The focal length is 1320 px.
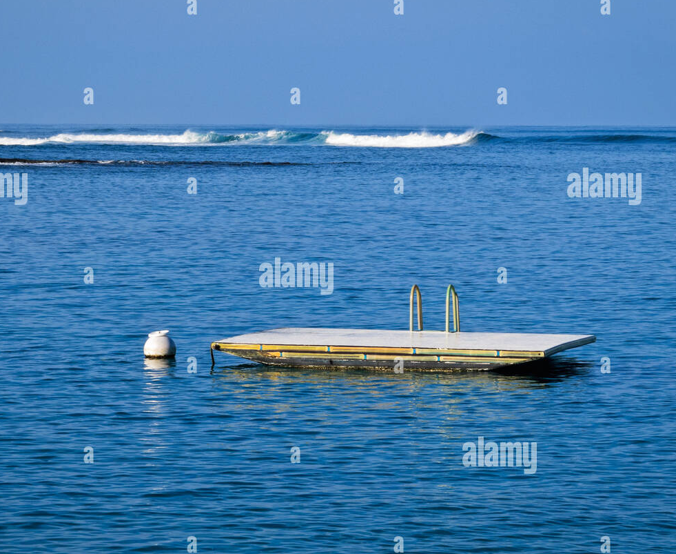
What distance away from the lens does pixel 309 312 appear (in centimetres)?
3623

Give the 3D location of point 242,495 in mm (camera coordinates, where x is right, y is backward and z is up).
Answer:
(-1296, -17933, -2980)

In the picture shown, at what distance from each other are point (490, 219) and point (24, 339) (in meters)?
39.1

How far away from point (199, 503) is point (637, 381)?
38.3ft

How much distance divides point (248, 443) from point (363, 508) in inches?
153

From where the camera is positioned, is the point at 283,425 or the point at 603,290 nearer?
the point at 283,425

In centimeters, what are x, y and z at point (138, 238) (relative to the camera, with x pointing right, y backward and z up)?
(-870, -5734, 168)

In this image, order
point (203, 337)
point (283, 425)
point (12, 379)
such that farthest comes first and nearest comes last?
point (203, 337), point (12, 379), point (283, 425)

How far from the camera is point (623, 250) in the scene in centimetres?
5475

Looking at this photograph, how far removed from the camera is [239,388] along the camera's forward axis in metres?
25.6

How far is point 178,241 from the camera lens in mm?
56209

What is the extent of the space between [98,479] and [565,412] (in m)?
8.74

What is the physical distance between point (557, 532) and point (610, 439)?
5109mm

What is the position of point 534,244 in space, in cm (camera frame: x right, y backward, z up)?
(839, -5684, 138)

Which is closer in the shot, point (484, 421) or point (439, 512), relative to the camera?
point (439, 512)

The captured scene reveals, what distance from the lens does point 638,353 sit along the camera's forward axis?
97.9 feet

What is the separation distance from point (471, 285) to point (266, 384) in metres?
18.2

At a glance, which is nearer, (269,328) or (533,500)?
(533,500)

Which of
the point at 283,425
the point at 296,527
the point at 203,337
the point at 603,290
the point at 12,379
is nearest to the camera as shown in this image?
the point at 296,527

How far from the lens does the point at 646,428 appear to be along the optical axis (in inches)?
872

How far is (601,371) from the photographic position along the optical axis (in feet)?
89.6

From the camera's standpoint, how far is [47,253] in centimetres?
5136

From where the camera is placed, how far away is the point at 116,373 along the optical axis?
27033mm
